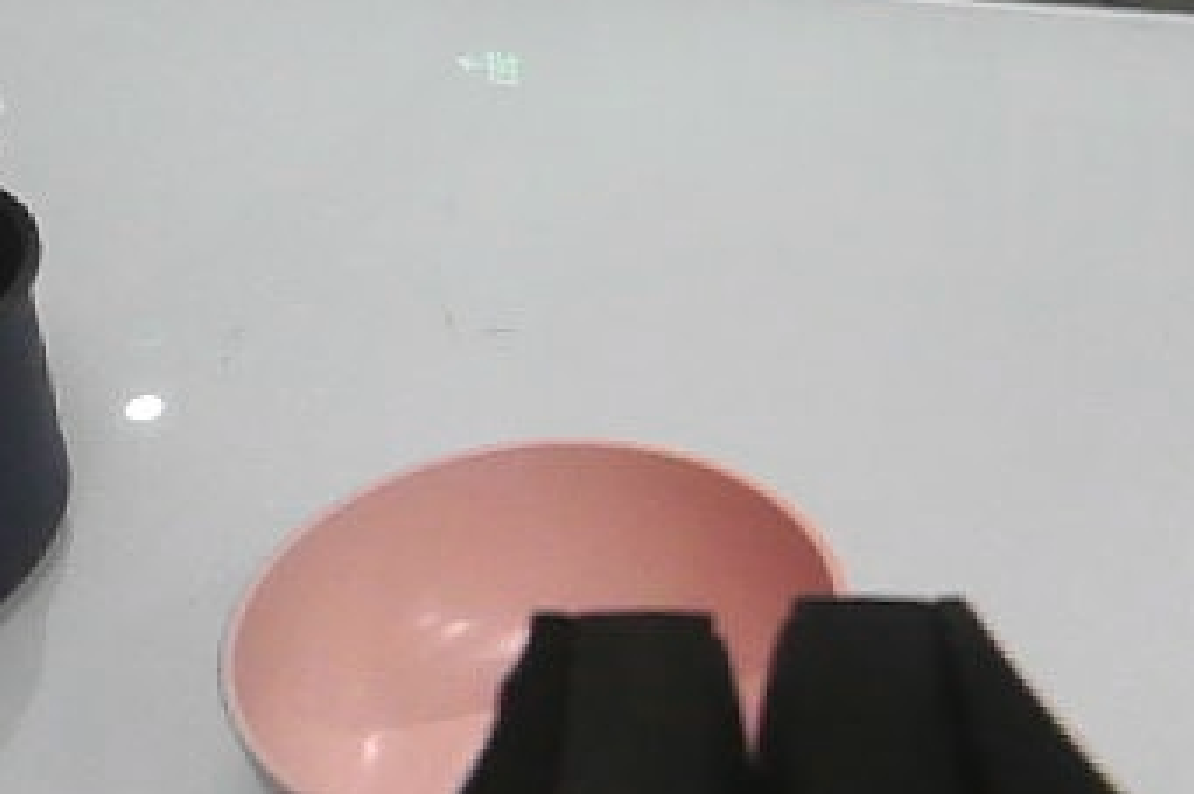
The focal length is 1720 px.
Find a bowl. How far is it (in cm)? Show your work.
Position in the image: (376, 638)
Edge pixels: (251, 753), (774, 499)
Span in the image = sqrt((774 - 251)^2 + (753 - 499)^2) = 581 px
Real span ≈ 12.9 cm
Depth = focal length * real span / span in the image = 1720 * 12.9 / 581 = 38.2 cm
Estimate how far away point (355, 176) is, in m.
0.71
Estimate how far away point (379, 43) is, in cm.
84.8
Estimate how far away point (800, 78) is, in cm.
80.2
